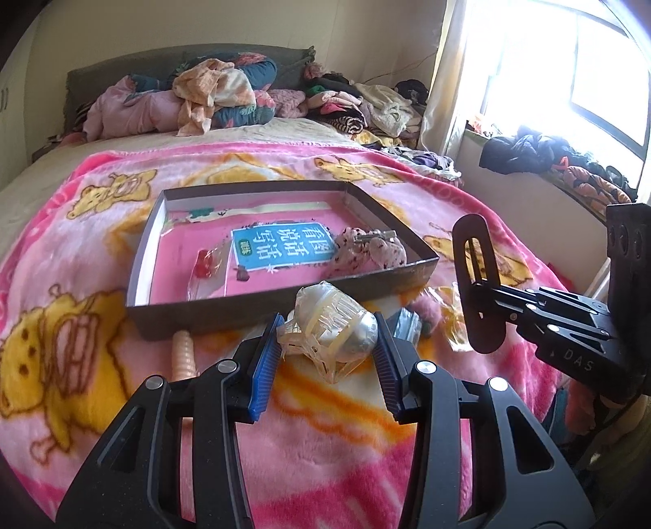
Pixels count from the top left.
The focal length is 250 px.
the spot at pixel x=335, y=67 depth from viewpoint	1890mm
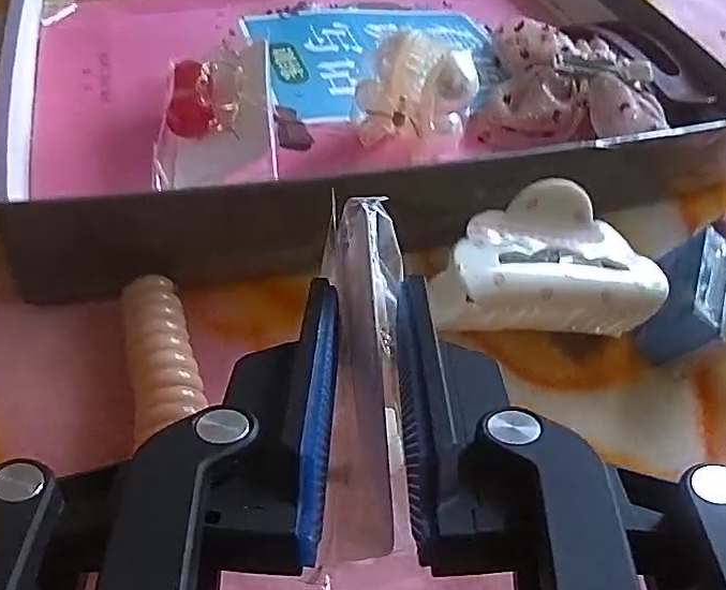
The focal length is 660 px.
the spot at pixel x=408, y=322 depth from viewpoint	108mm
